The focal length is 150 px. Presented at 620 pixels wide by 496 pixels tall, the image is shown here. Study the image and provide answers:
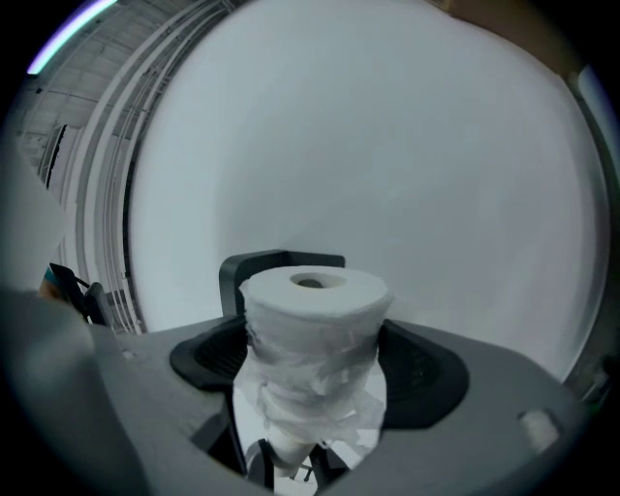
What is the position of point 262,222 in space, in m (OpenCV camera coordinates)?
(-0.079, -0.042, 0.227)

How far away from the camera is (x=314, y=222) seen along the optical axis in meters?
0.200

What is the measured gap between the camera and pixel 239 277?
0.414 ft

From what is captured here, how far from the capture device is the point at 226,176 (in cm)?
25.0

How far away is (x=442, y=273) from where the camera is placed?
15.1 centimetres

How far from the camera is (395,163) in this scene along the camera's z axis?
0.159 m

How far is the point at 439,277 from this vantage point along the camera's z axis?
6.01 inches

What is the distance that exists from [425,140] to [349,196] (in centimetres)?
13.7

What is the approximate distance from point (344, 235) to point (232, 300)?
150 millimetres

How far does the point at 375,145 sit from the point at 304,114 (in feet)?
0.422

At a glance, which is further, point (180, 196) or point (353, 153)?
point (180, 196)

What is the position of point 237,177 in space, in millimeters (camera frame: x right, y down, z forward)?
(-136, -131, 240)

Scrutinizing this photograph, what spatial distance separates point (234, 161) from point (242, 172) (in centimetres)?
4.0

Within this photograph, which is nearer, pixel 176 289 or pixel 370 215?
pixel 370 215

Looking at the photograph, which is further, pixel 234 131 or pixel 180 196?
pixel 180 196

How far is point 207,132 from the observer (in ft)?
0.895

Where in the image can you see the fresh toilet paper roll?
[316,339]

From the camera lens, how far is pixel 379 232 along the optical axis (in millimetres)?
174
